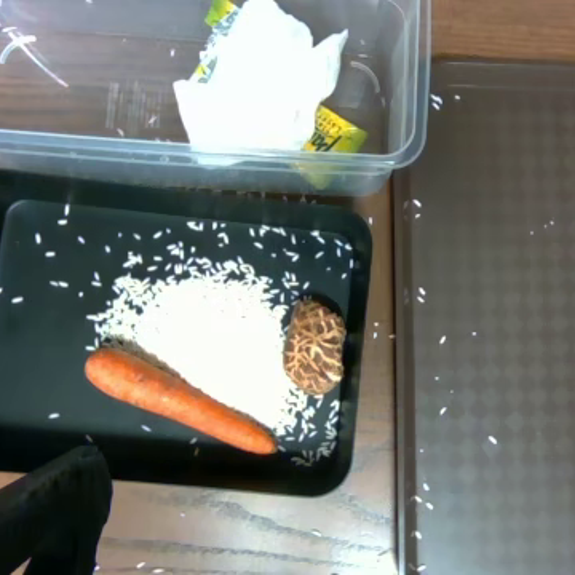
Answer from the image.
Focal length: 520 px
[request] What's the along-axis gap between the gripper tips and the white tissue, in cm? Number only.
[reply] 29
[request] Would moving the gripper 9 centimetres in its pointing direction leave it still before the black tray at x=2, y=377?
[reply] Yes.
[request] How far must the end effector travel sideways and vertically to aim directly at the white tissue, in cm?
[reply] left 7 / up 3
[request] left or right for the black tray
[reply] left
